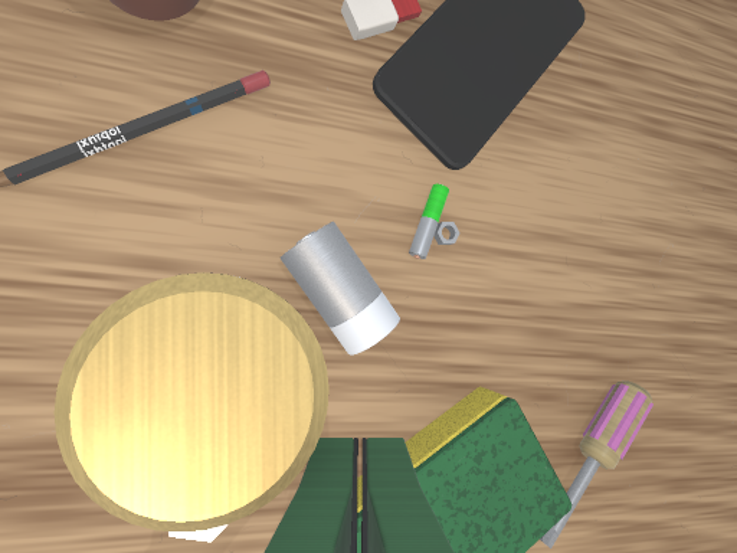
**Question:** Of the screwdriver @ <606, 439> and the sponge @ <485, 477>, which has the smaller depth?
**Answer:** The sponge.

**Question:** distance from camera to the battery @ <341, 288>? No need to be exact. Don't use digits.
**Answer:** One hundred ninety-four millimetres.

**Question:** How much is the distance from the spot at <105, 81> to the can @ <192, 402>? No need to be exact. Don't use digits.
**Answer:** One hundred ninety-four millimetres.

